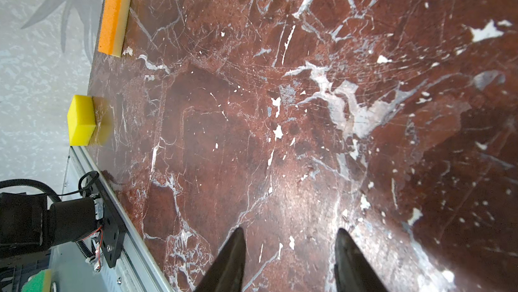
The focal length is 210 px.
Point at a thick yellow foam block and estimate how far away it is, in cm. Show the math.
Position in the image: (81, 114)
Endpoints: (79, 95), (83, 145)
Apparent size = √((83 - 79)² + (145 - 95)²) = 50 px
Real size ≈ 10.7 cm
Depth = focal length · real size / apparent size = 210 · 10.7 / 50 = 44.9 cm
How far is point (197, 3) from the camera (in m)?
0.269
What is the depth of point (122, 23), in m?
0.400
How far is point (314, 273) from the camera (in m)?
0.155
